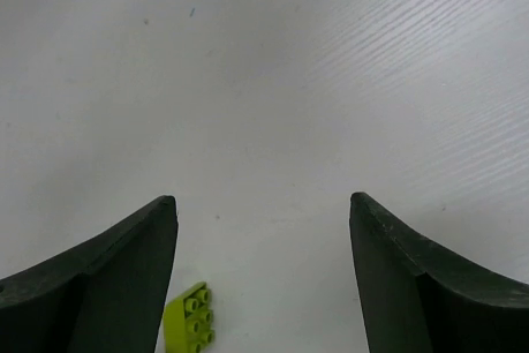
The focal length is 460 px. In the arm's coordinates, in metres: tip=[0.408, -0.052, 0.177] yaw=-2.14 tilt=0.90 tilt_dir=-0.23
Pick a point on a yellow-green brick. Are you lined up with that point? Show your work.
Yellow-green brick: pixel (188, 314)
Where the gripper would land if it went straight down: (366, 164)
Gap right in the picture ≈ -0.121 m
Gap up in the picture ≈ -0.106 m
Picture right, in the arm's axes = (cos(yaw), sin(yaw)) = (cos(-2.14), sin(-2.14)) = (-0.539, -0.842)
Picture up, in the arm's axes = (-sin(yaw), cos(yaw)) = (0.842, -0.539)
Move = gap right · picture right + gap up · picture up = -0.121 · (-0.539, -0.842) + (-0.106) · (0.842, -0.539) = (-0.024, 0.159) m
New position = tip + move = (0.408, -0.052) + (-0.024, 0.159) = (0.384, 0.107) m
Length of the move = √((-0.024)² + 0.159²) = 0.161 m
Lined up (within 0.02 m)? 0.161 ≥ 0.02, so no
